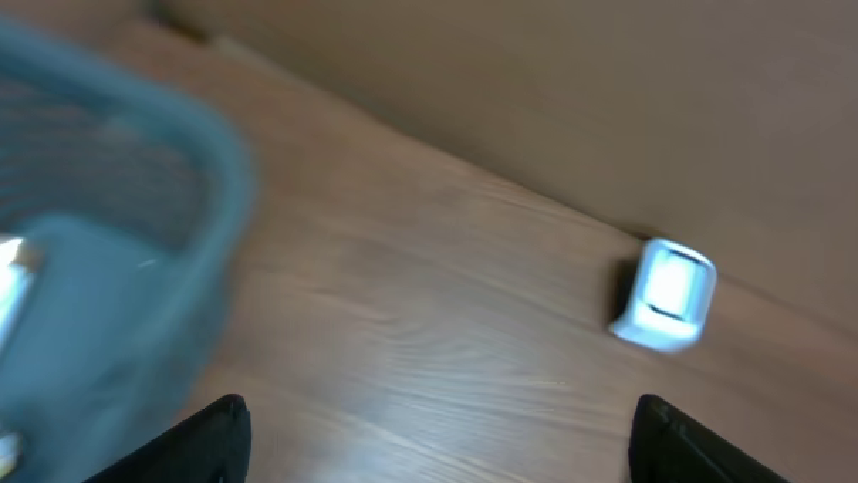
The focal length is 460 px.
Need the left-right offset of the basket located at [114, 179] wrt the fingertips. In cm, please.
Left: 26.8 centimetres.
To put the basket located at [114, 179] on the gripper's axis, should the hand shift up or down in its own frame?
Down.
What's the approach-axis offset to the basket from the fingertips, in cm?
30.1 centimetres.
